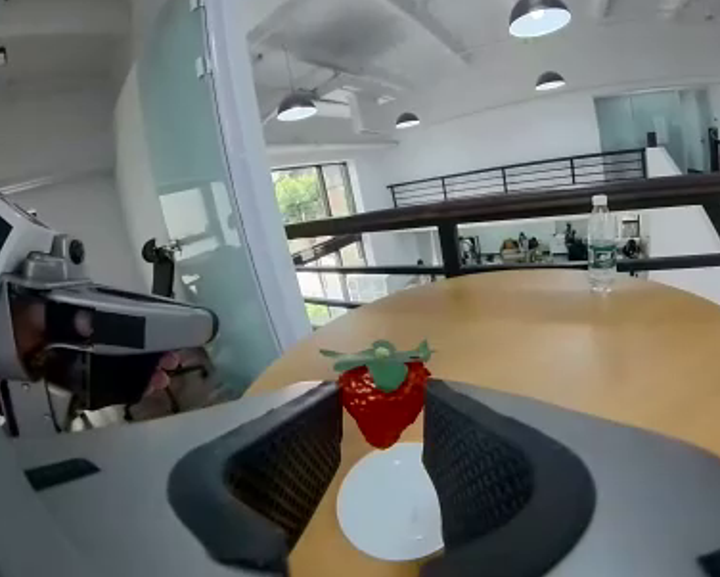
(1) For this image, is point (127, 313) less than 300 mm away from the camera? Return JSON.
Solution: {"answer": true}
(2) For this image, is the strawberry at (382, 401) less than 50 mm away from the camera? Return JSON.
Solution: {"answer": false}
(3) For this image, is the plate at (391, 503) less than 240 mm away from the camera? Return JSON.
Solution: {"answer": false}
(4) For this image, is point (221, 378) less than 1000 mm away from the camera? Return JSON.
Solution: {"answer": false}
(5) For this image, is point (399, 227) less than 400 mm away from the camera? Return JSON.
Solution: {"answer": false}
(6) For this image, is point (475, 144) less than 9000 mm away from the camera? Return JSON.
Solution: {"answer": true}
